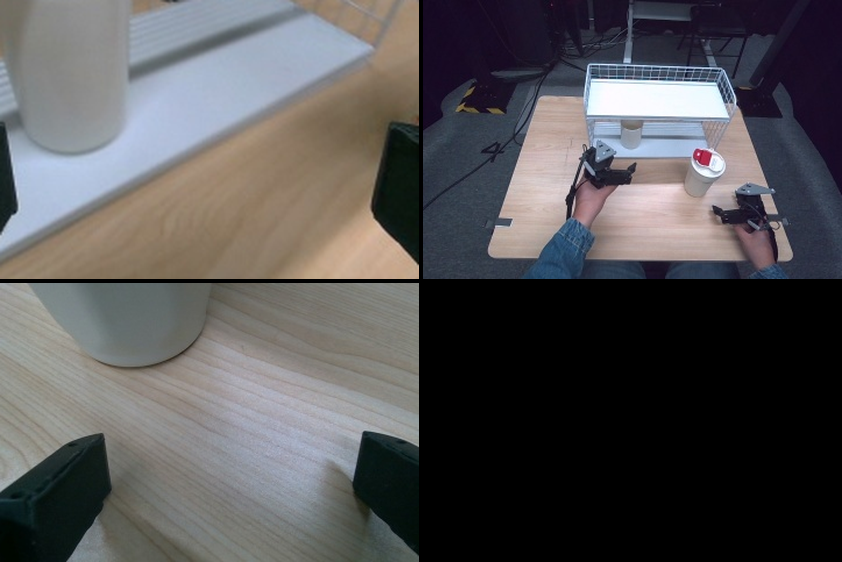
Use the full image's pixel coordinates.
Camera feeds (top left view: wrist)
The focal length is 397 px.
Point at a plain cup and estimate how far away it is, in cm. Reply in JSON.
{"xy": [57, 39], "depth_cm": 18.1}
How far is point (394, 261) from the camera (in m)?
0.23
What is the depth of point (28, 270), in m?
0.21
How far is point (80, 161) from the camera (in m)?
0.24
